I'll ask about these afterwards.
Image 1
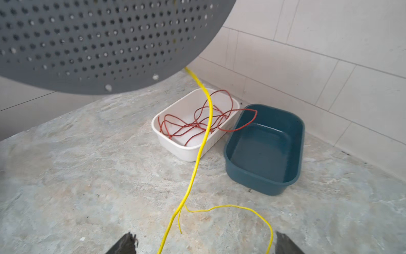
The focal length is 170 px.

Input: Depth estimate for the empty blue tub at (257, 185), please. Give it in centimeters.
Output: About 35.7 centimetres.
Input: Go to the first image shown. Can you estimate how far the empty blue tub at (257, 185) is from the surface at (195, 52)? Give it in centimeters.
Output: About 31.1 centimetres.
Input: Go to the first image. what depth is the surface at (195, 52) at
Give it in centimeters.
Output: About 12.3 centimetres.
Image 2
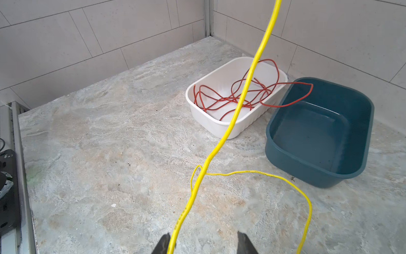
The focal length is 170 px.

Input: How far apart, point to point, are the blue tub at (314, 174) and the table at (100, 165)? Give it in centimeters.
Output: About 42.2 centimetres.
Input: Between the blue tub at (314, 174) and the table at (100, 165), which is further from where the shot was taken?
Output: The table.
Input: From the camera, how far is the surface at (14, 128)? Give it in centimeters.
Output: About 46.0 centimetres.
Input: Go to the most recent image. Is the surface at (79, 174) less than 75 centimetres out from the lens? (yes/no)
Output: Yes.
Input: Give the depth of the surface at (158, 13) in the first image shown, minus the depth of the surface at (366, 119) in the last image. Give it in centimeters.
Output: -24.0 centimetres.
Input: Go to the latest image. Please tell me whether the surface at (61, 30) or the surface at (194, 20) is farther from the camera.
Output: The surface at (194, 20).
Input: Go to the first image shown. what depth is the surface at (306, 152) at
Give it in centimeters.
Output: About 47.0 centimetres.
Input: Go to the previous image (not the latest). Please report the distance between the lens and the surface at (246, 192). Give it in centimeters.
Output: About 38.1 centimetres.
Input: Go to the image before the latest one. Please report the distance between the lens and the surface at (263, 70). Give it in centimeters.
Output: About 58.1 centimetres.
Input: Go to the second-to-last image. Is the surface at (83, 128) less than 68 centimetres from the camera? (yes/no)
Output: Yes.
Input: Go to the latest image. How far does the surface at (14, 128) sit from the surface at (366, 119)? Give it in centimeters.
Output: About 83.1 centimetres.
